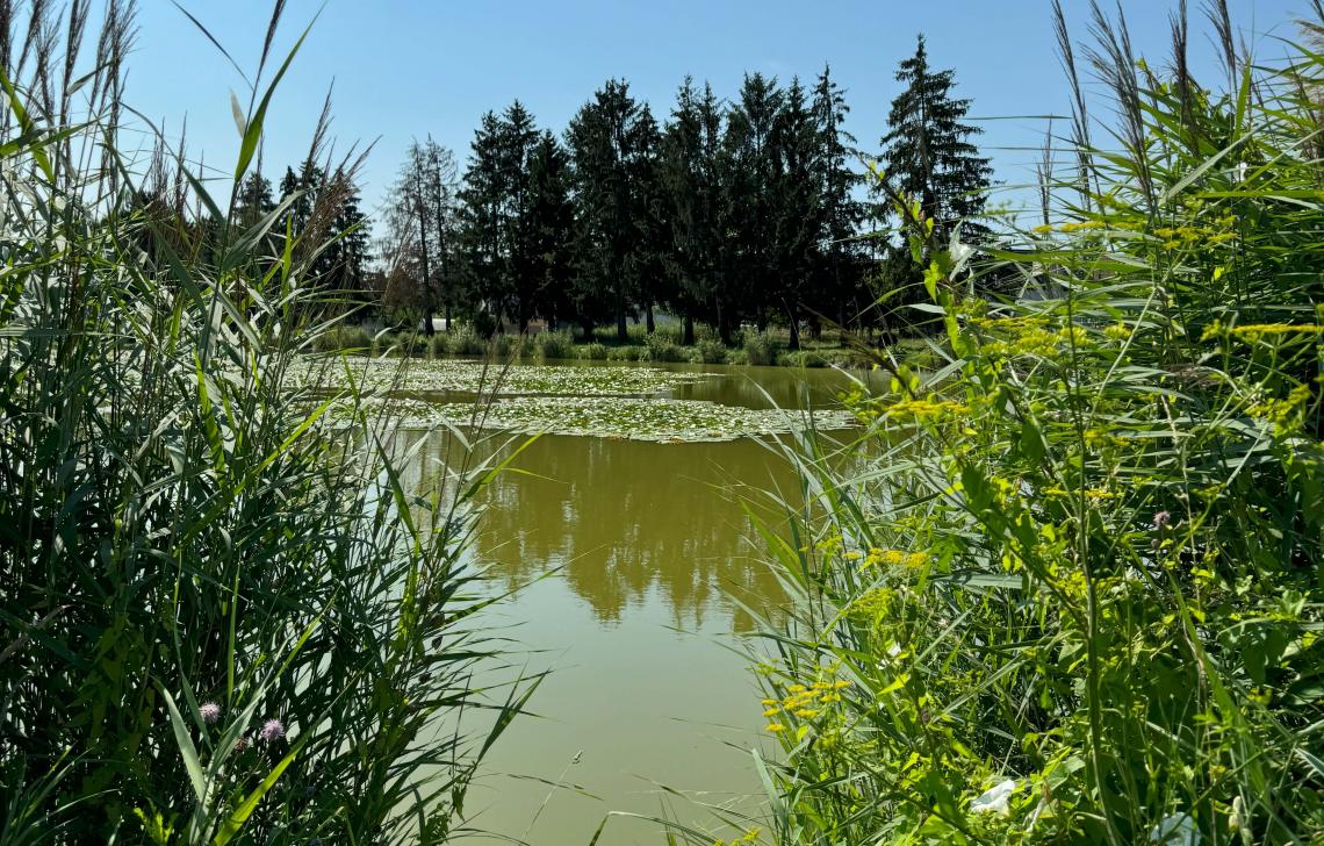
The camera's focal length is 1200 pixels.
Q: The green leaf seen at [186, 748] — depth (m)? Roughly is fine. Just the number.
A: 1.69
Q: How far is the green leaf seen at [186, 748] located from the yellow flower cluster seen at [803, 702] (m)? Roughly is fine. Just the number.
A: 0.92
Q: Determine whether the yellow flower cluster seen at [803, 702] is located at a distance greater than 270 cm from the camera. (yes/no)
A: no
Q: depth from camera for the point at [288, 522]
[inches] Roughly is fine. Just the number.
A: 77
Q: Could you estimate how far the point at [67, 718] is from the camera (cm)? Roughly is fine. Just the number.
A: 182
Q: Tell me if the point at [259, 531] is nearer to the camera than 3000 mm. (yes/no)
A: yes
